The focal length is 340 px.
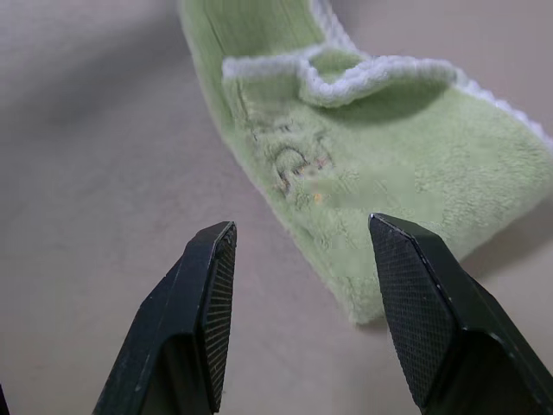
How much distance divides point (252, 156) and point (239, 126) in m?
0.023

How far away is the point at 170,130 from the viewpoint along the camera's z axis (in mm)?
234

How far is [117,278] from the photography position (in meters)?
0.181

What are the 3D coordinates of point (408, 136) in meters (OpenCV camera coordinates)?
(0.069, -0.036, 0.173)

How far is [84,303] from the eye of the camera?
0.575 feet

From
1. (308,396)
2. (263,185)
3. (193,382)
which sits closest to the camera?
(193,382)

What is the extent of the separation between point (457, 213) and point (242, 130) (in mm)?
124

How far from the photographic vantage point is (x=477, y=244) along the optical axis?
0.150 m

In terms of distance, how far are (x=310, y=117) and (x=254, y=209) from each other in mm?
61

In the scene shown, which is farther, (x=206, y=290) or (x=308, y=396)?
(x=308, y=396)

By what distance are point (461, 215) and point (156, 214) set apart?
0.523 ft

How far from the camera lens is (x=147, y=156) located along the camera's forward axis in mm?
224

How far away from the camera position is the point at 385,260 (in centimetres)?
9.3

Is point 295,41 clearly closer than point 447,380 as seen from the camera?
No

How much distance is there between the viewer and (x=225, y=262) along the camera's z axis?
81 mm

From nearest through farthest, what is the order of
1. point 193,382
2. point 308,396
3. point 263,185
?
point 193,382
point 308,396
point 263,185

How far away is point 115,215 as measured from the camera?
7.96 inches

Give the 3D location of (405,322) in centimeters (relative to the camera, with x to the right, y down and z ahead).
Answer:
(3.1, 2.6, 7.7)

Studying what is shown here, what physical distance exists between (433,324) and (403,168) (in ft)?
0.368

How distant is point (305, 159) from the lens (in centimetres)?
17.3

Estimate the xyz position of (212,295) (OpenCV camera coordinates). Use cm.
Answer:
(-1.2, 1.8, 6.8)

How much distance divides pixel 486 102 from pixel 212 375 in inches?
6.64

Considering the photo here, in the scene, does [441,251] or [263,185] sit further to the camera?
[263,185]
